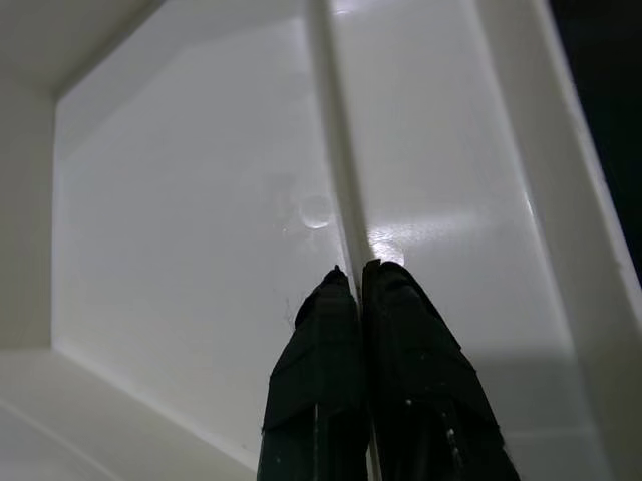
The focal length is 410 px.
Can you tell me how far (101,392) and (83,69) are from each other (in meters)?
0.157

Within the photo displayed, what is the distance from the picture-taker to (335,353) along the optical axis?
0.068m

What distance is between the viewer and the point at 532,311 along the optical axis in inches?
4.40

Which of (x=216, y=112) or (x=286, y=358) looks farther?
(x=216, y=112)

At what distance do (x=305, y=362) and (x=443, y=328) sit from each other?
0.085 feet

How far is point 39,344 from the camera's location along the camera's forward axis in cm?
20.8

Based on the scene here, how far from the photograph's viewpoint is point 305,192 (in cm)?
12.5

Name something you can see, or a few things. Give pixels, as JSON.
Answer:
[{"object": "thin rib", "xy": [331, 120]}]

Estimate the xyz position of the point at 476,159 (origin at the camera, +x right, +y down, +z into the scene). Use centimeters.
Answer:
(4.7, -2.2, 12.1)

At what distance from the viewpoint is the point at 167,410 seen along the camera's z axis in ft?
0.523

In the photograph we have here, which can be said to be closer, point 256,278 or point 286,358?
point 286,358

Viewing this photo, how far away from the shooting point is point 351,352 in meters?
0.069

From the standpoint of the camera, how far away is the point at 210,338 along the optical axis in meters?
0.139

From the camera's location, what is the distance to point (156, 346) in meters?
0.157

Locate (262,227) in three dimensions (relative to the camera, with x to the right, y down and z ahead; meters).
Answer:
(-0.019, -0.002, 0.133)

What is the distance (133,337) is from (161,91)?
103mm

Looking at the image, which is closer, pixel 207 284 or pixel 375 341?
pixel 375 341

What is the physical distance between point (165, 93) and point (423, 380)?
15.5 centimetres
